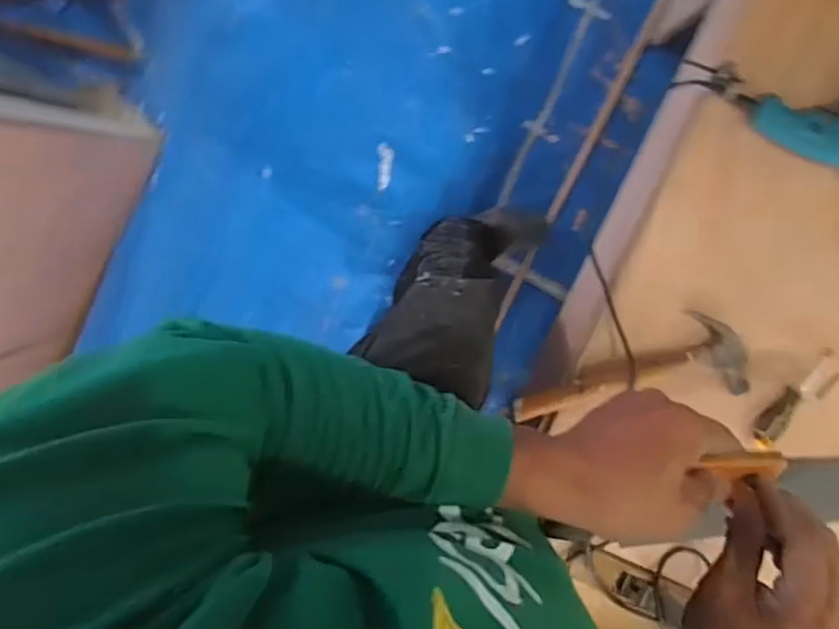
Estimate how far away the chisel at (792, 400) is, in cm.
83.8
